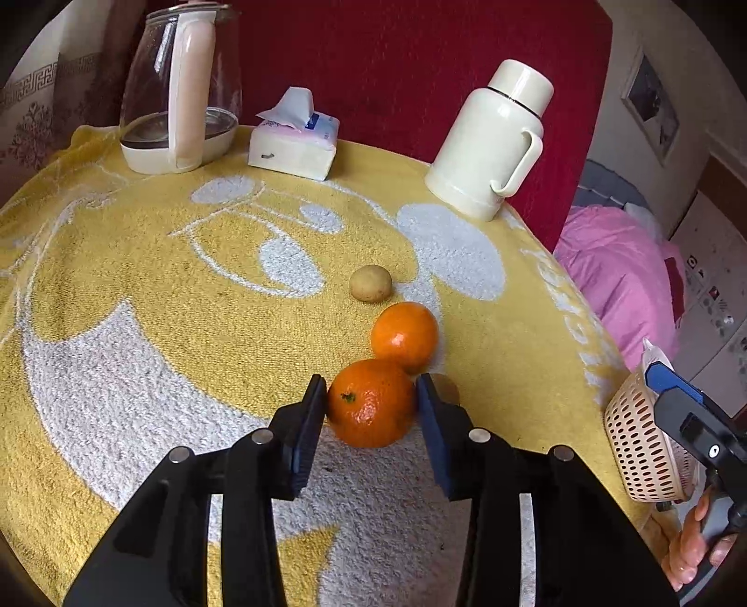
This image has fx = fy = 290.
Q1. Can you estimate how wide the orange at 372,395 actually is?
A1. Around 3.6 cm, I'd say.

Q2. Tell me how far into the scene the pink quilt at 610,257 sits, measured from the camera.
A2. Roughly 92.1 cm.

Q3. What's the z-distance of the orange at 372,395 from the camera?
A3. It's 10.6 cm away.

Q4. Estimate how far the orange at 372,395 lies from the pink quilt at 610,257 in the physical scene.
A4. Close to 135.9 cm.

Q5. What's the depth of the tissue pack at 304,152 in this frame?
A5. It's 26.4 cm away.

